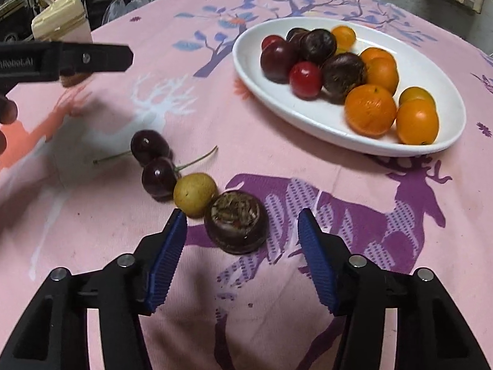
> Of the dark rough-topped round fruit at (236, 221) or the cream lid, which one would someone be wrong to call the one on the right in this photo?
The cream lid.
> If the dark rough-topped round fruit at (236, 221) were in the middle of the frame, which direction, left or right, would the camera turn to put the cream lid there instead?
Left.
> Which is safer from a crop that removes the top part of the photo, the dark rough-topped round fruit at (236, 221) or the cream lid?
The dark rough-topped round fruit.
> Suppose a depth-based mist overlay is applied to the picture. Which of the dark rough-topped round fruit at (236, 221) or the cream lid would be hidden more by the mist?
The cream lid.
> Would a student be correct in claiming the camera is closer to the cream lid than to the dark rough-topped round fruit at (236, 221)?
No.
